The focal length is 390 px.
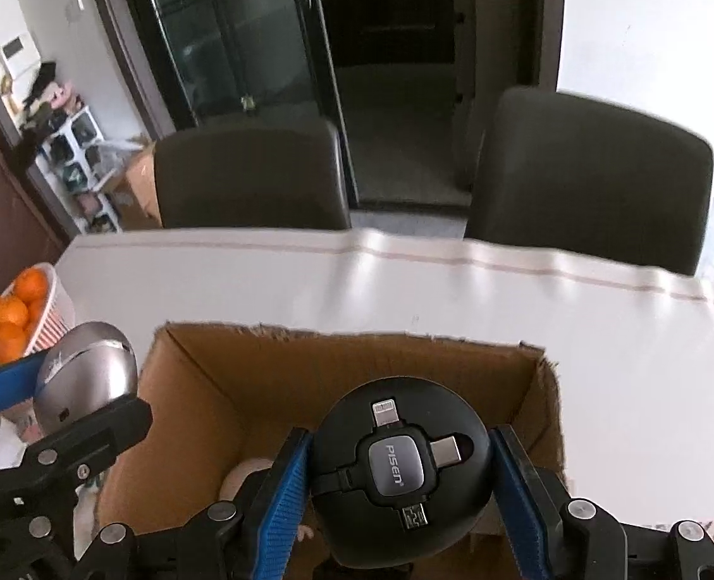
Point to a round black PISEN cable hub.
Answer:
[400, 473]

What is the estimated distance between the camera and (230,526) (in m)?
0.070

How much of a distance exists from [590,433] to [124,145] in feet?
6.072

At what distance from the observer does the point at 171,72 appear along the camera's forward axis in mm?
1308

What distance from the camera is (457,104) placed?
133.6 cm

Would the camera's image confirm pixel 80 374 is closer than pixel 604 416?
Yes

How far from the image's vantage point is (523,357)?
0.179 m

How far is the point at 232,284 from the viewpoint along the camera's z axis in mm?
467

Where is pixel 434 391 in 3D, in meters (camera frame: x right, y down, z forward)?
(0.022, 0.029, 0.106)

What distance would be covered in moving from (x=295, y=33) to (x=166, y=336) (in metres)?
1.294

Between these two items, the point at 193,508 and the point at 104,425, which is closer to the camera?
the point at 104,425

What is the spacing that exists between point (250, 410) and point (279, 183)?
0.328 meters

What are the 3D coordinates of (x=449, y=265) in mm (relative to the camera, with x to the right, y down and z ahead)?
(102, -28, 424)

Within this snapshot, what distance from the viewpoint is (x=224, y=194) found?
1.858 feet

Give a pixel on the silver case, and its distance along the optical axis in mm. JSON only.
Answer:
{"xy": [83, 373], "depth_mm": 116}

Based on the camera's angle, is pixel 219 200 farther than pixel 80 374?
Yes

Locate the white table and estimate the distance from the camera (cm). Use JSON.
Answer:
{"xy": [646, 353], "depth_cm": 30.8}

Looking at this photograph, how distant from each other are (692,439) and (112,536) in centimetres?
41.4

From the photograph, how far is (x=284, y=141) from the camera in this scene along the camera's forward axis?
0.496 meters

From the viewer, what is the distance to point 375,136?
205.6 cm
